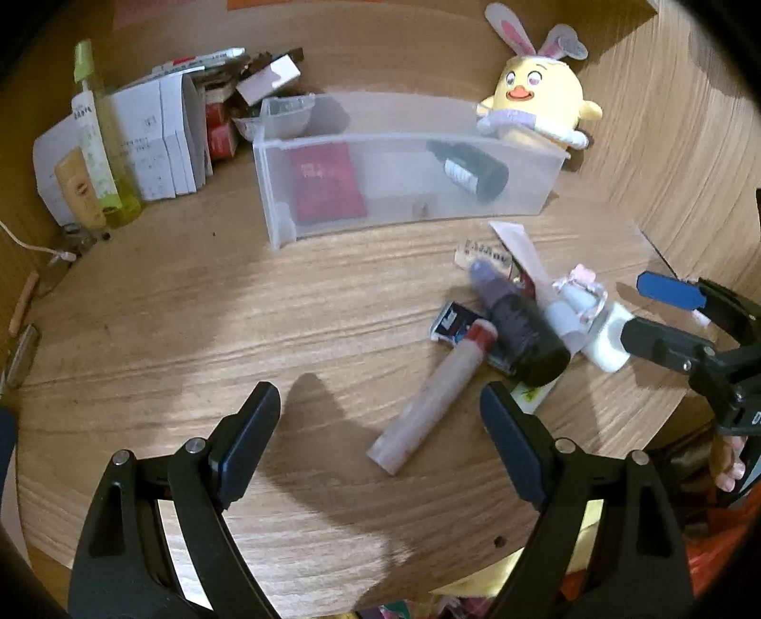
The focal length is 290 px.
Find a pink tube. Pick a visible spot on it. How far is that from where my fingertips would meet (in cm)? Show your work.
Where the fingertips would meet: pixel (380, 384), depth ≈ 13.1 cm
Pink tube: pixel (431, 404), depth ≈ 11.5 cm
Ahead = object depth - fingertip depth = 11.5 - 13.1 = -1.6 cm
Right of the fingertips ≈ 2.1 cm
Down from the fingertips ≈ 0.5 cm
Distance = √(ahead² + right² + down²) = √((-1.6)² + 2.1² + 0.5²) = 2.7 cm
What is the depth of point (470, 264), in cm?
18.7
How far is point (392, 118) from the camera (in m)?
0.280
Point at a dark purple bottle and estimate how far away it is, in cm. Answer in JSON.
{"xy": [519, 324], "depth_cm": 12.3}
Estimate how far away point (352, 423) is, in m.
0.124
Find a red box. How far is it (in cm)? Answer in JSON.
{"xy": [328, 188], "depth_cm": 17.2}
